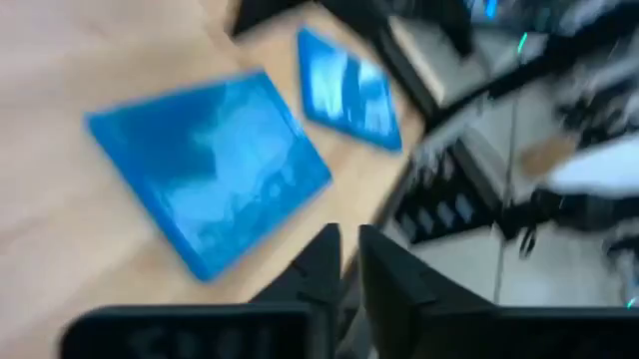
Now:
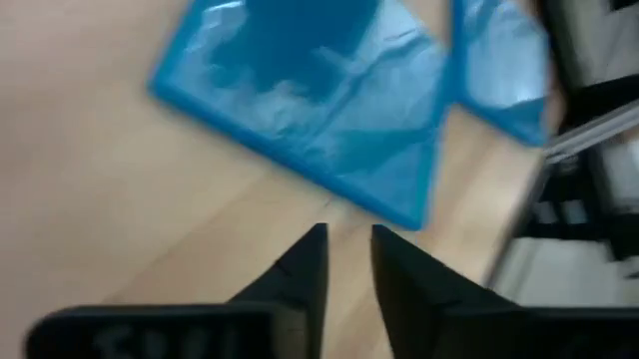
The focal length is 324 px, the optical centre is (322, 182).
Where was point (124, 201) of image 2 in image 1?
[37, 163]
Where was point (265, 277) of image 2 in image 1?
on the gripper
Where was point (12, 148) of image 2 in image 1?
out of view
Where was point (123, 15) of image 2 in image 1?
[37, 50]
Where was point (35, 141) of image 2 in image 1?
out of view
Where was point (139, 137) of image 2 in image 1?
[50, 123]
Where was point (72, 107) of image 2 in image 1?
out of view
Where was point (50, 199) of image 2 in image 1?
out of view
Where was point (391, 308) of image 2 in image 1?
on the gripper
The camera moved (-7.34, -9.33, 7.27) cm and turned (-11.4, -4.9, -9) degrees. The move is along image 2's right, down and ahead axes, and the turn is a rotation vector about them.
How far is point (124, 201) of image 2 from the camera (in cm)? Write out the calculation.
Same point in image 1: (37, 163)
Lens distortion: small
Corrected for the turn = (37, 163) rotated by (11.4, 4.9, 9) degrees = (83, 59)
Disparity in y = 59 − 201 = -142 px
Pixels from centre = 59 − 182 = -123 px
Depth = (focal length × move down − pixels from centre × move ahead) ÷ disparity = (324 × (-9.33) − (-123) × 7.27) ÷ (-142) = (-3022.92 − (-894.21)) ÷ (-142) = -2128.71 ÷ (-142) = 15.0 cm
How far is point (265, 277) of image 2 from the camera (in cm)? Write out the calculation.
Same point in image 1: it moves with the camera, so can't triangulate
Depth ≈ 6.9 cm
